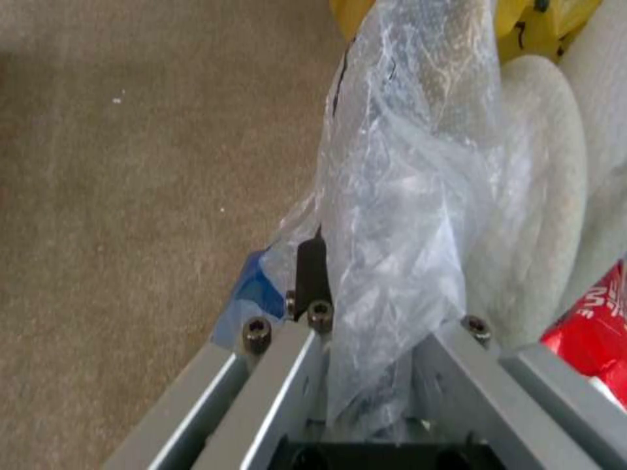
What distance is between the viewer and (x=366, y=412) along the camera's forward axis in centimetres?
9.4

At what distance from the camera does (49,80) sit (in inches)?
20.14

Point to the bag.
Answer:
(405, 216)

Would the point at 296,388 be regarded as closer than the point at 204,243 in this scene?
Yes

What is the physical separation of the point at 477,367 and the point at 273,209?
43.4 centimetres

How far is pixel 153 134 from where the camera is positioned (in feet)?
1.668

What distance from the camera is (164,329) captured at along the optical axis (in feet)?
1.253

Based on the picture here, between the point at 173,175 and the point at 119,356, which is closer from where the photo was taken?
the point at 119,356

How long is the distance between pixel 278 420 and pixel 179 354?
34.6 centimetres

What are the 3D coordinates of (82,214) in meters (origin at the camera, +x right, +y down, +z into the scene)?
(-0.307, -0.022, 0.422)

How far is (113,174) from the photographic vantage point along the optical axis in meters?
0.460

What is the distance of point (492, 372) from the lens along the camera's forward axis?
7.5cm

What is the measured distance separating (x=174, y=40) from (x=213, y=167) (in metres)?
0.267

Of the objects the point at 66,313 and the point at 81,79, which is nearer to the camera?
the point at 66,313

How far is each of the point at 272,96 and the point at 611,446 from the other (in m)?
0.613

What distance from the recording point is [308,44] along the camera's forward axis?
28.37 inches

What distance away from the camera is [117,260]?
1.333ft

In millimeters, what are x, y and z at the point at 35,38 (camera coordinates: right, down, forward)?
(-482, -260, 550)
